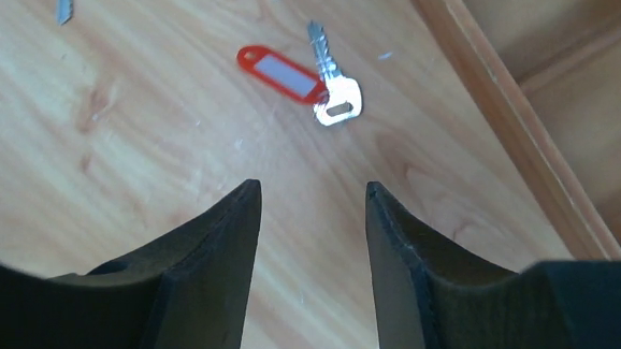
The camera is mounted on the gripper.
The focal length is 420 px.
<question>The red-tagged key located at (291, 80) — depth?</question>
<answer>21.4 cm.</answer>
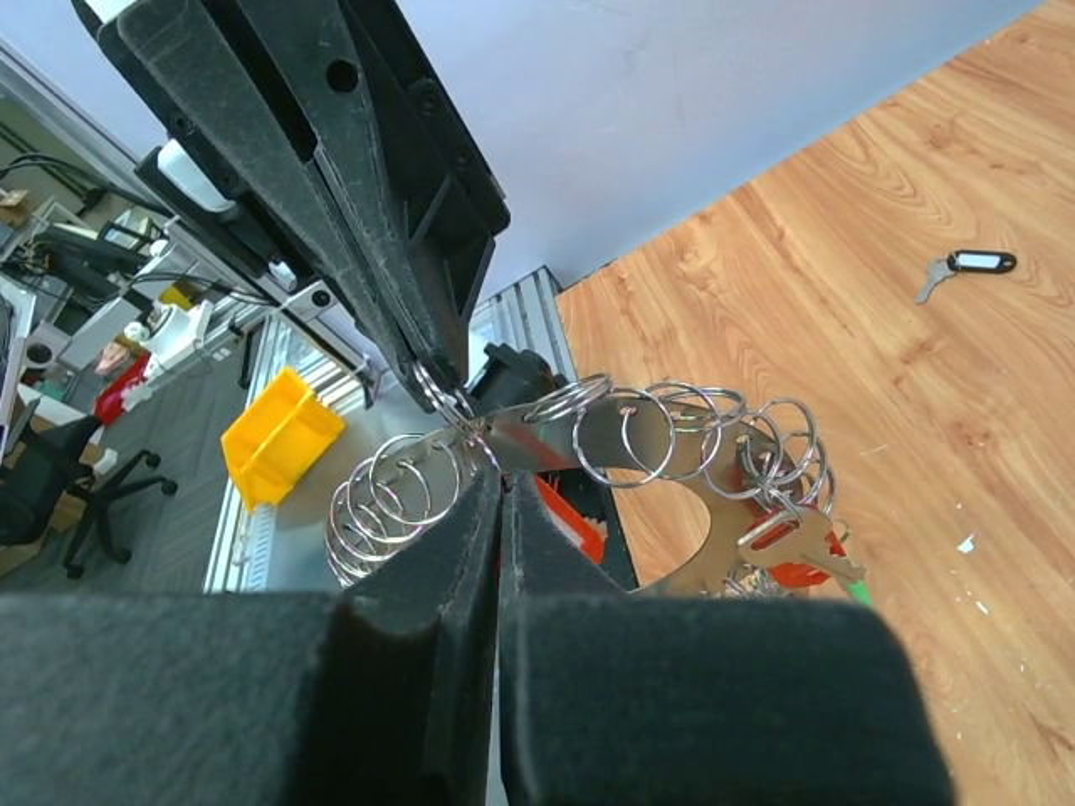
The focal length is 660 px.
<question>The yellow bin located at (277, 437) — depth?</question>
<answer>85.1 cm.</answer>
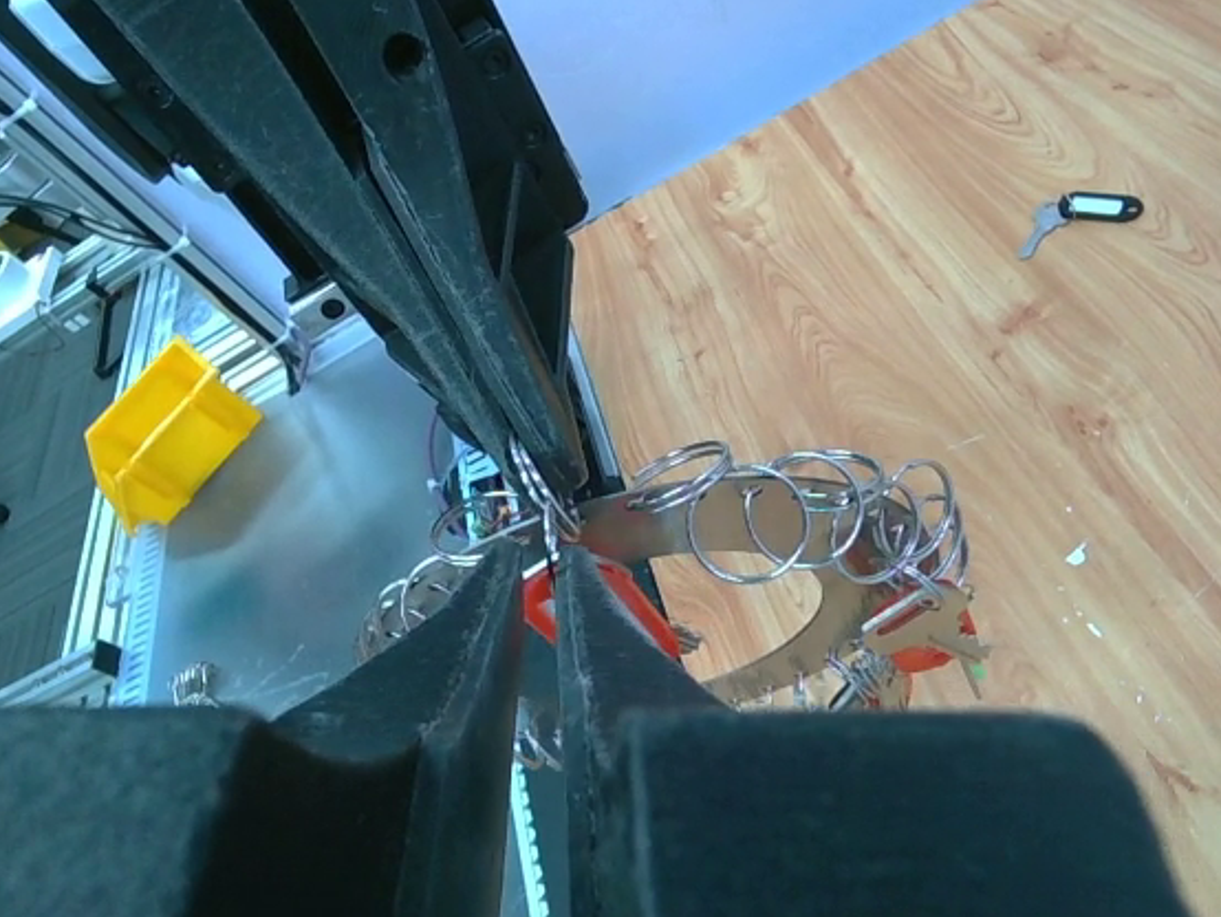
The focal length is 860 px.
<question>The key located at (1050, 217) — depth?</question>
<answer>57.6 cm.</answer>
